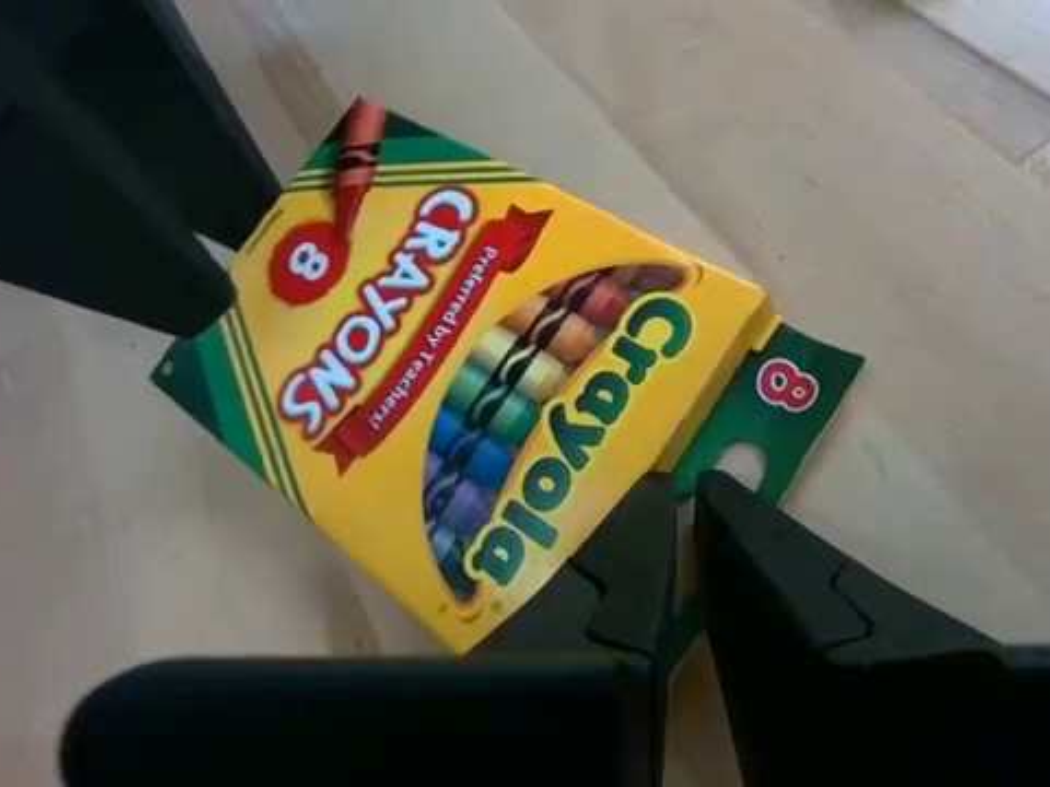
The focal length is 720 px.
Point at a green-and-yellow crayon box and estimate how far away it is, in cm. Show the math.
Location: (477, 353)
Edge pixels: (371, 571), (618, 221)
Apparent span = sqrt((618 - 371)^2 + (571 - 221)^2) = 428 px
Real span: about 6.5 cm
Distance = focal length * real span / apparent span = 720 * 6.5 / 428 = 10.9 cm
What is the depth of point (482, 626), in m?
0.099
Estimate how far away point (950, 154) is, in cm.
11.9
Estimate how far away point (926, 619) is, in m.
0.062
